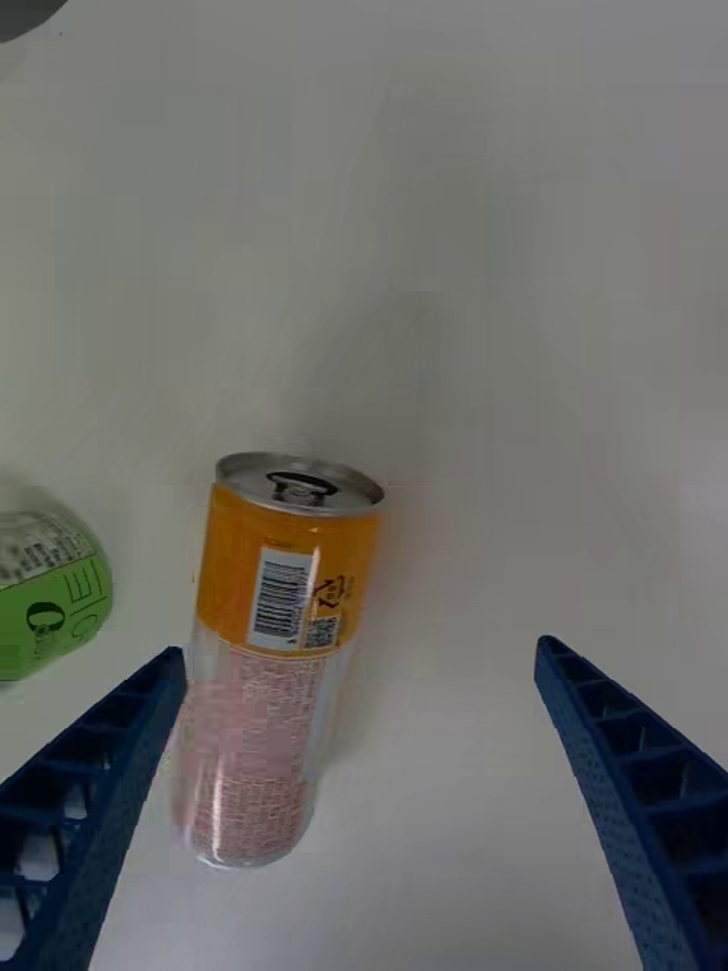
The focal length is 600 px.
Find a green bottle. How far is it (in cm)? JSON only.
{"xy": [43, 595], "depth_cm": 21.7}
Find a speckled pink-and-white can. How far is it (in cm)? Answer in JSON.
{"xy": [273, 668], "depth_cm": 16.9}
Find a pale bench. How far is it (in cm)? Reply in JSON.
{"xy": [502, 305], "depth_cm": 17.6}
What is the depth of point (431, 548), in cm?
19.9
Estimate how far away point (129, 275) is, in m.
0.217
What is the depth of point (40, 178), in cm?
22.2
